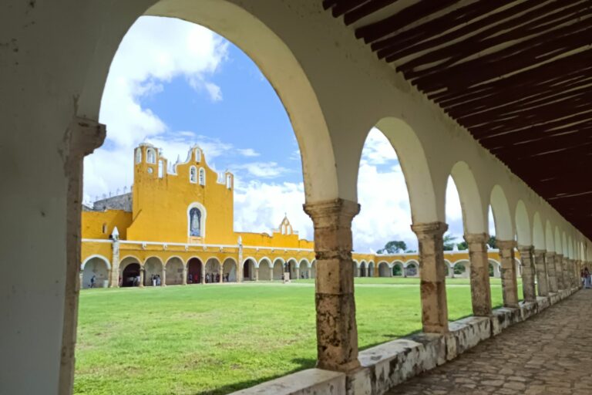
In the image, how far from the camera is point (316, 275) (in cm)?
385

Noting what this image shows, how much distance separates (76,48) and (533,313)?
11519mm

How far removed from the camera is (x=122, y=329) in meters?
8.79

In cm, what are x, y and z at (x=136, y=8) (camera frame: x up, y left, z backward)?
(104, 88, -238)

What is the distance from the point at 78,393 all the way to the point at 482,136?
24.3ft

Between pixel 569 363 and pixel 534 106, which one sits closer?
pixel 569 363

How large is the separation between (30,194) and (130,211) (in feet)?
124

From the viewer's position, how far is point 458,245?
198 ft

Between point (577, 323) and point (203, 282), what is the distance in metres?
29.5

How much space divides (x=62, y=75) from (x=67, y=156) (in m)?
0.35

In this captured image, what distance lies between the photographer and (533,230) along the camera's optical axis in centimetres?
1290

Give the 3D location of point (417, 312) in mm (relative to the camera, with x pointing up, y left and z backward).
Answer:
(-3086, -3273, -11664)

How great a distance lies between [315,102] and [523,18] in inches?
87.8

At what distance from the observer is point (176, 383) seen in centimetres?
479

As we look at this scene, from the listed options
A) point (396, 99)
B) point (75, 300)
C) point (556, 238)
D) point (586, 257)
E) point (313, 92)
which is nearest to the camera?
point (75, 300)

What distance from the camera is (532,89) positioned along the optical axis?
5.73 m

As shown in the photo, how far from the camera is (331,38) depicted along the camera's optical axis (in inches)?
160

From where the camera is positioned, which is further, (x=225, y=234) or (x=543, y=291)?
(x=225, y=234)

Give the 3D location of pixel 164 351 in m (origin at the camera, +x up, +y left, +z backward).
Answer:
(-2.35, 2.01, -6.60)

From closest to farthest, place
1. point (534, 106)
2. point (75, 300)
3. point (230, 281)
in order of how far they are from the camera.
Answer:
point (75, 300), point (534, 106), point (230, 281)

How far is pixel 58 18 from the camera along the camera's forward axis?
1912 millimetres

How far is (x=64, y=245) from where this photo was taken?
74.3 inches

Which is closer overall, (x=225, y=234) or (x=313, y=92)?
(x=313, y=92)
